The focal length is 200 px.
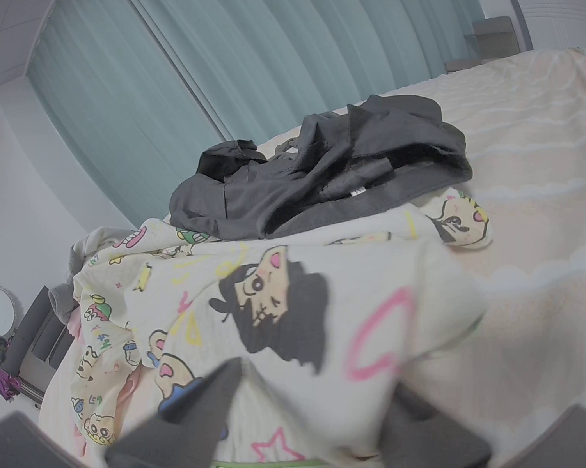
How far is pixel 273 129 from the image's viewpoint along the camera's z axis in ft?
3.793

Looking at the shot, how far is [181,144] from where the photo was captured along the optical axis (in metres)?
1.270

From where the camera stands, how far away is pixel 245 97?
1.045 meters

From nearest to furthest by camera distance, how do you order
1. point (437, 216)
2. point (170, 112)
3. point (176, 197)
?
point (437, 216), point (176, 197), point (170, 112)

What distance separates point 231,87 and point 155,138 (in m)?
0.717

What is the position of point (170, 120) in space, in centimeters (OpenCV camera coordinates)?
(-82.7, -78.9, 115.7)

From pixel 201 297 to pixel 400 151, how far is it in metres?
0.179

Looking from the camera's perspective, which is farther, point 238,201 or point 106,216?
point 106,216

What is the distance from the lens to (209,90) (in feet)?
3.353

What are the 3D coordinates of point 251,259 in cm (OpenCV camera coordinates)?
(-2.7, 1.6, 12.8)

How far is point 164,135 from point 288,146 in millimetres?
1229

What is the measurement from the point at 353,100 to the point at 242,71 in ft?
2.080

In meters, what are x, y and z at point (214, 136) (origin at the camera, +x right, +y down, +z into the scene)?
(-0.503, -0.639, 1.205)

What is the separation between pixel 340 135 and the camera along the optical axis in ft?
0.633

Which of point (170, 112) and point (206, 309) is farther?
point (170, 112)

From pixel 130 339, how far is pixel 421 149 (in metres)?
0.311

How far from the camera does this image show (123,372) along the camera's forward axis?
0.138 metres

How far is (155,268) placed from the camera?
146 mm

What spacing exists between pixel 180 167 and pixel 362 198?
1617 millimetres

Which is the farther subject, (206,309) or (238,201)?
(238,201)

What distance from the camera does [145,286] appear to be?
0.454ft

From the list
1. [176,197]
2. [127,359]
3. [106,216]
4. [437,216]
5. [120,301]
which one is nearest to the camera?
[437,216]

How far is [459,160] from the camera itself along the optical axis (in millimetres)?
111
